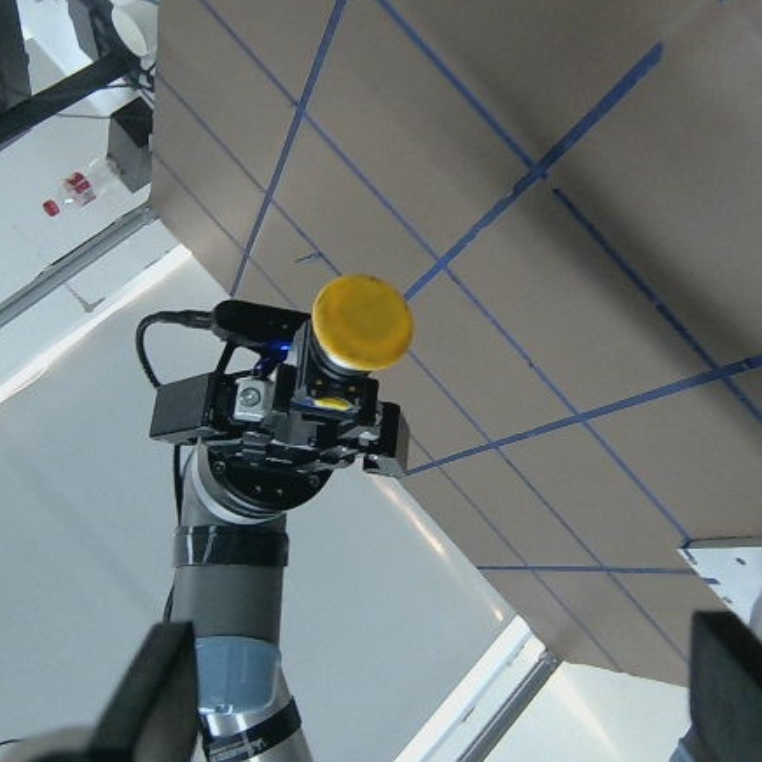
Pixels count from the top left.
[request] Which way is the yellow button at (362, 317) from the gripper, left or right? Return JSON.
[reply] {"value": "left"}
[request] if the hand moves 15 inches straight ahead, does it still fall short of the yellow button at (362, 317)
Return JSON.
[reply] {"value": false}
